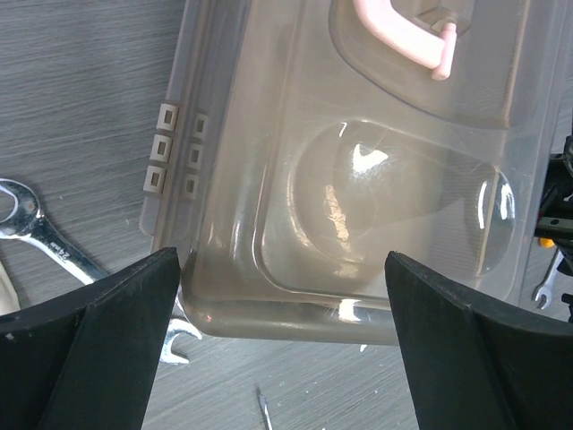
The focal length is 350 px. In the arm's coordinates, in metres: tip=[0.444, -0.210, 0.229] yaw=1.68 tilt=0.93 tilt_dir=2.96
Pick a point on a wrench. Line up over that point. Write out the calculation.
Wrench: pixel (29, 226)
Spot straight below the gripper: (281, 256)
Offset right in the image ≈ -0.144 m
Offset up in the image ≈ 0.007 m
Image right, in the arm's axes = (cos(yaw), sin(yaw)) = (cos(1.68), sin(1.68)) = (-0.109, 0.994)
Image up, in the arm's axes = (-sin(yaw), cos(yaw)) = (-0.994, -0.109)
Move = offset right · image right + offset up · image up = -0.144 · (-0.109, 0.994) + 0.007 · (-0.994, -0.109) = (0.009, -0.144) m
Goal = tip + move = (0.444, -0.210) + (0.009, -0.144) = (0.453, -0.354) m
Distance to move = √(0.009² + (-0.144)²) = 0.144 m
Already lined up (within 0.02 m)? 0.144 ≥ 0.02, so no
